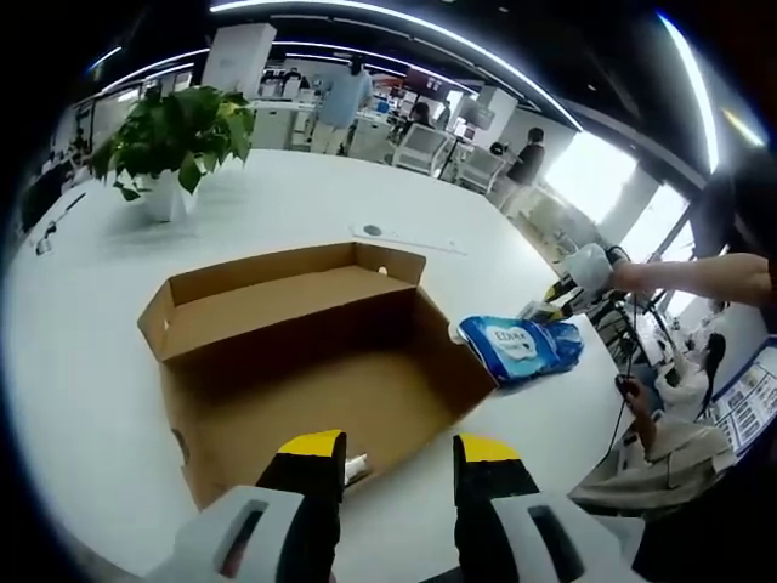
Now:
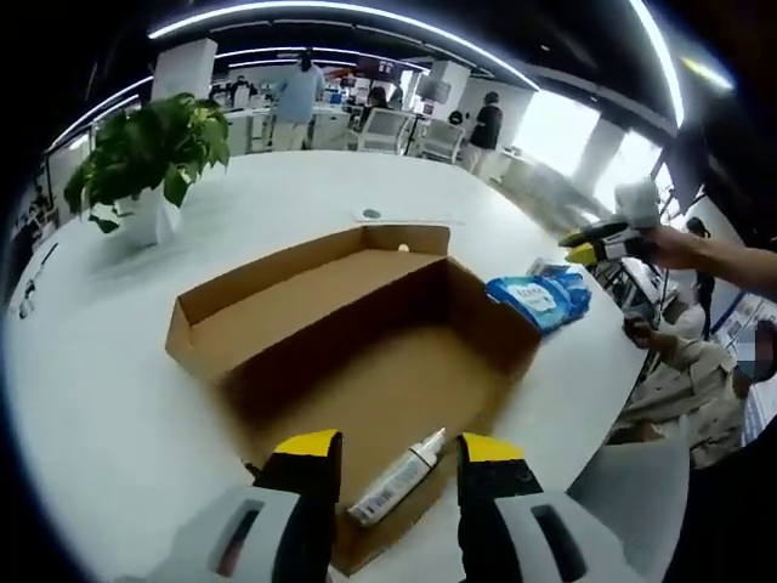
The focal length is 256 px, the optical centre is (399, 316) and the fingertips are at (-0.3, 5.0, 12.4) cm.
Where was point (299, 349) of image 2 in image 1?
[254, 348]
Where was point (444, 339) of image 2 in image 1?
[402, 368]
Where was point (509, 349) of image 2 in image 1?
[461, 392]
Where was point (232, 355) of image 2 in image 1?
[191, 340]
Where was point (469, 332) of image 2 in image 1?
[427, 366]
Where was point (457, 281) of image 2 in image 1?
[422, 312]
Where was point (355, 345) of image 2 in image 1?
[311, 355]
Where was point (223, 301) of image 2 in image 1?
[212, 289]
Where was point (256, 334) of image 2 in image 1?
[223, 326]
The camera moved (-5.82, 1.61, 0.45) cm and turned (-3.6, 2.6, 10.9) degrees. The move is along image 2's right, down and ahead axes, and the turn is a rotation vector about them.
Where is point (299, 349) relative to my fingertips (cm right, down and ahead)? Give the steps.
Same point in image 1: (254, 348)
Lens distortion: too large to triangulate
Depth by eye ≈ 19.8 cm
Right of the camera ≈ -8.3 cm
Down from the camera ≈ 2.7 cm
From the fingertips = (right, down, depth) − fingertips = (-8.3, 2.7, 19.8) − (-0.3, 5.0, 12.4) = (-8.0, -2.3, 7.4) cm
Between the fingers? no
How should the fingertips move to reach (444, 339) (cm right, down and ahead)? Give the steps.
Same point in image 1: (402, 368)
Lens distortion: small
Without the rotation = (402, 368) rotated by (3.6, -2.6, -10.9) degrees = (399, 351)
Disparity in x = 399 − 444 = -45 px
Pixels from centre = 399 − 399 = 0 px
Depth = (focal length × move right − pixels from centre × move ahead) ÷ disparity = (256 × (-5.82) − 0 × 0.45) ÷ (-45) = (-1489.92 − 0) ÷ (-45) = -1489.92 ÷ (-45) = 33.1 cm
Right of the camera = (x − centre x) × depth ÷ focal length = (444 − 399) × 33.1 ÷ 256 = 5.8 cm
Down from the camera = (y − centre y) × depth ÷ focal length = (339 − 316) × 33.1 ÷ 256 = 3.0 cm
From the fingertips = (right, down, depth) − fingertips = (5.8, 3.0, 33.1) − (-0.3, 5.0, 12.4) = (6.1, -2.0, 20.7) cm
Between the fingers? no
